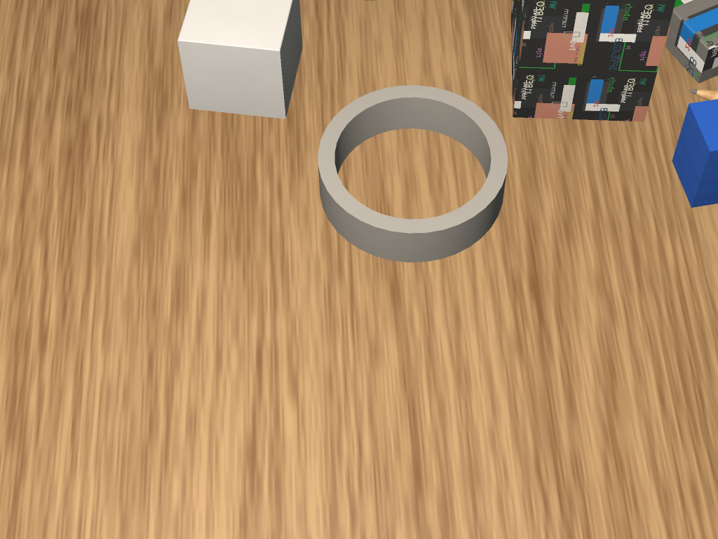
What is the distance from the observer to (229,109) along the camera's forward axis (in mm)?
681

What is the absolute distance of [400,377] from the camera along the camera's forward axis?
1.947 ft

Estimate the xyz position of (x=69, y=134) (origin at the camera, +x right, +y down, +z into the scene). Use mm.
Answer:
(-150, -70, 677)

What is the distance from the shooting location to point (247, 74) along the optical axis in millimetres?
656

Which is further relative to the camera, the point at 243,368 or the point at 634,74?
the point at 634,74

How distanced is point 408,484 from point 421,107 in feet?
0.658

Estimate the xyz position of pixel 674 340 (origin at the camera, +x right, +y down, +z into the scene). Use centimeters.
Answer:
(14.5, 3.2, 60.3)

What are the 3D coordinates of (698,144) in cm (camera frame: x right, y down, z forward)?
(16.2, -5.9, 62.2)

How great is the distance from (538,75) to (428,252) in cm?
10.9

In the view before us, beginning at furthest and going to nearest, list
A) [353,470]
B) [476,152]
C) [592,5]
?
[476,152] > [592,5] > [353,470]

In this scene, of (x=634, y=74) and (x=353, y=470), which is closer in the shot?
(x=353, y=470)

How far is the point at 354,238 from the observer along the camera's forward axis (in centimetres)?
63.0

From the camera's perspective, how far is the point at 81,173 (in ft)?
2.172

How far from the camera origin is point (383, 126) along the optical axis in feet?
2.202

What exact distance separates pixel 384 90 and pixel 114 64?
15.2cm

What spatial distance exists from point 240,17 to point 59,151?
117mm

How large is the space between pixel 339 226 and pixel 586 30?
151mm

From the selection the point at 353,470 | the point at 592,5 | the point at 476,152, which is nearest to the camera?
the point at 353,470

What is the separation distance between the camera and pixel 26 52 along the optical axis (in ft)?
2.328

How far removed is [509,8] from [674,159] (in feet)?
0.440

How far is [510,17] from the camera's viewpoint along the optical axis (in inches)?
28.37

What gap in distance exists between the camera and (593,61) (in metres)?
0.641

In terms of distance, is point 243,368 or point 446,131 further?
point 446,131
